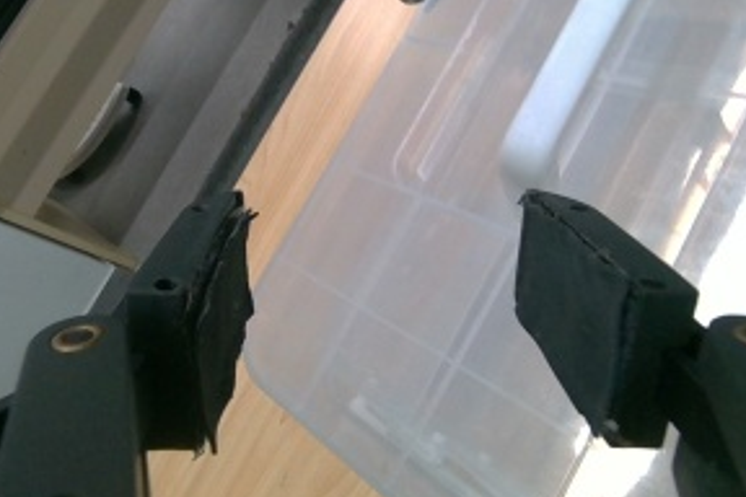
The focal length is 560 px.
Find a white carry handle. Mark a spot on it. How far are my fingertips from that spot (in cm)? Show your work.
Where the fingertips would meet: at (379, 233), depth: about 11.2 cm
White carry handle: at (534, 133), depth: about 13.9 cm
Ahead = object depth - fingertip depth = 13.9 - 11.2 = 2.7 cm
Right of the fingertips: about 4.1 cm
Down from the fingertips: about -2.3 cm
Distance = sqrt(ahead^2 + right^2 + down^2) = sqrt(2.7^2 + 4.1^2 + (-2.3)^2) = 5.4 cm
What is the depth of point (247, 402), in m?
0.43
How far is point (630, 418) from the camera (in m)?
0.07
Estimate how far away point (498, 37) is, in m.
0.23
